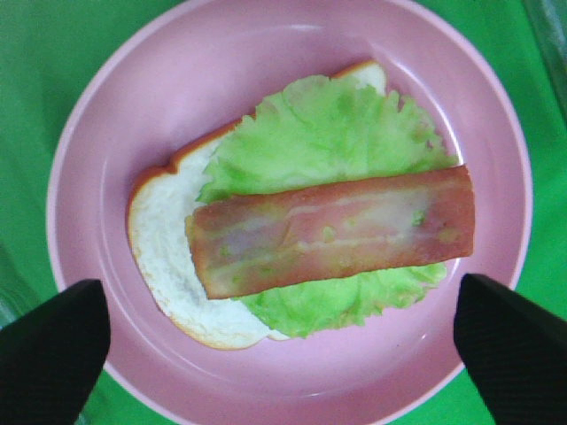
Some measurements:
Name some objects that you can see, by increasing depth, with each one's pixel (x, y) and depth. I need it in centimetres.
green lettuce leaf: [319, 129]; 18.3 cm
pink plate: [199, 65]; 18.6 cm
white bread slice: [162, 198]; 18.6 cm
bacon slice: [240, 245]; 18.6 cm

